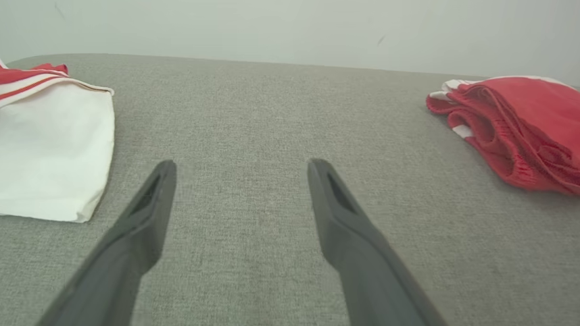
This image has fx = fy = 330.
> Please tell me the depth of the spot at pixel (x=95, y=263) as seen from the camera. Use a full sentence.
The spot at pixel (x=95, y=263) lies at roughly 6.4 cm from the camera.
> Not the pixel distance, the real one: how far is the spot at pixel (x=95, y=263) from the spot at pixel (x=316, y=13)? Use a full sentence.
A straight line from the spot at pixel (x=95, y=263) to the spot at pixel (x=316, y=13) would be 61.7 cm long.
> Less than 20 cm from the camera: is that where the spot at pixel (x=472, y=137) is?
No.
